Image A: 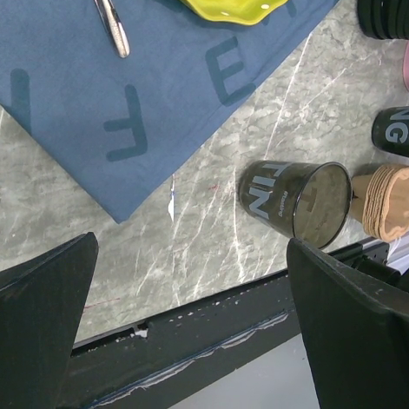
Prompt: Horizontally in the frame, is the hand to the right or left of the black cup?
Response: left

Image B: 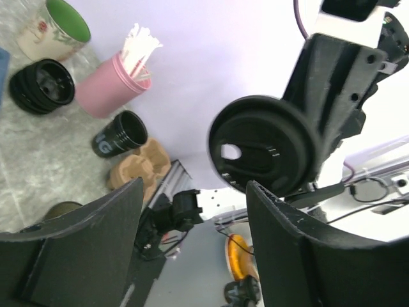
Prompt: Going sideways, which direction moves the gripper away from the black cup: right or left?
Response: right

